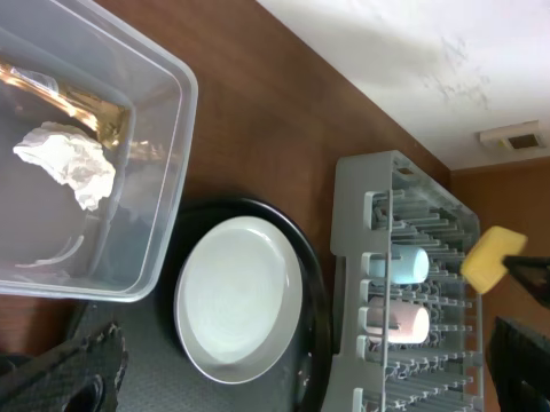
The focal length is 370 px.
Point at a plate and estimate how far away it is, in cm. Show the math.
Location: (241, 286)
Edges: (212, 378), (264, 221)
Size in pixels = √((264 − 212)² + (378 − 221)²) = 165 px
True size ≈ 18.6 cm
Depth = focal length × true size ÷ size in pixels = 370 × 18.6 ÷ 165 = 41.7 cm
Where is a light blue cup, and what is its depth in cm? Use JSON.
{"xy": [411, 263], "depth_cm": 59.4}
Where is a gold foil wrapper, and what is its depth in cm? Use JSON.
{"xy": [103, 116], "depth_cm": 31.4}
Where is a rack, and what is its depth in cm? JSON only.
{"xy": [401, 207], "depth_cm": 73.0}
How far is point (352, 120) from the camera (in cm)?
69.7
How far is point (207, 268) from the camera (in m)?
0.414
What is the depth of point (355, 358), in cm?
52.8
